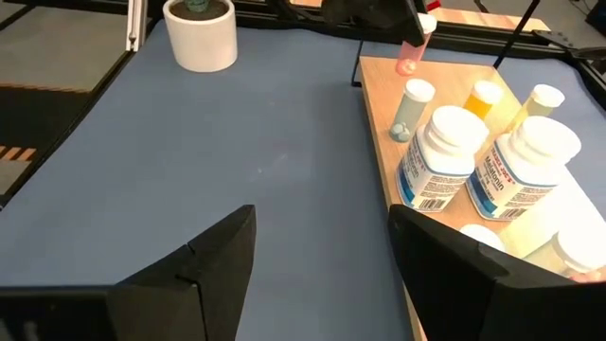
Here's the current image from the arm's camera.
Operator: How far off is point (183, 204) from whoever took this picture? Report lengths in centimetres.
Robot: Its depth is about 30.5 centimetres.
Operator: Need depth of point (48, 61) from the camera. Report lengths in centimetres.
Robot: I'd estimate 179.2 centimetres.
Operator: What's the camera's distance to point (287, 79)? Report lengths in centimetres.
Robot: It's about 45.1 centimetres away.
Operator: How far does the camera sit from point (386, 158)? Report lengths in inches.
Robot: Somewhere near 11.9 inches.
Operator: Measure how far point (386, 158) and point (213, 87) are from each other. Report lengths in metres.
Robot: Straight line: 0.261 metres.
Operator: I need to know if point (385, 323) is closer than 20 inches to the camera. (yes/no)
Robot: Yes
